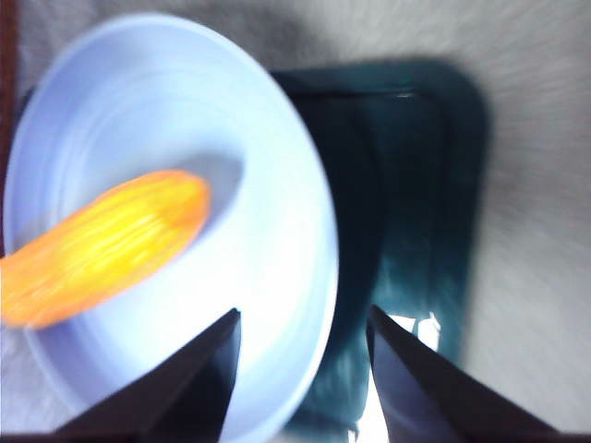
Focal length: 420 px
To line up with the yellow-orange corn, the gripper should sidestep left.
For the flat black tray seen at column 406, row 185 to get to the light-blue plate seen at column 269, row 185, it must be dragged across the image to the left.
